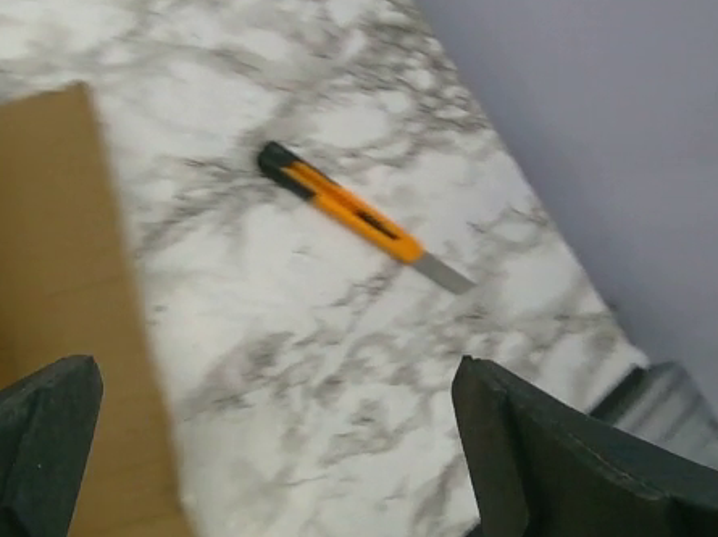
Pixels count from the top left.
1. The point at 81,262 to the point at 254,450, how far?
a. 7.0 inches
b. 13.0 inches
a
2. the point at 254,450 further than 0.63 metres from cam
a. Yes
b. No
b
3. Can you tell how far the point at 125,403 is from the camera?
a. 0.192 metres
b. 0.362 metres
b
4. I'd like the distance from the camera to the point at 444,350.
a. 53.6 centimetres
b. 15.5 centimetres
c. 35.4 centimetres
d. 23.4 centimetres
a
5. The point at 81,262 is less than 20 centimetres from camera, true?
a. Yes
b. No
b
